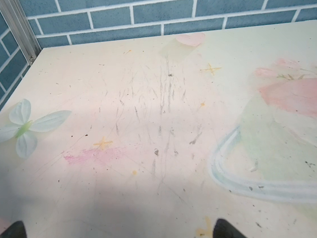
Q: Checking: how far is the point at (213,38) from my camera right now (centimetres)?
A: Approximately 36.9 cm
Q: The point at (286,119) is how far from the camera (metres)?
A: Approximately 0.252 m
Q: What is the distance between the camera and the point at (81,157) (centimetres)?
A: Approximately 21.3 cm
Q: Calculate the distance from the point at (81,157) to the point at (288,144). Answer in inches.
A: Approximately 8.8 in
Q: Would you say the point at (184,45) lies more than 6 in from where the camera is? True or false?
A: True
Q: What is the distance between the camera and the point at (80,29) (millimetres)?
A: Approximately 408 mm
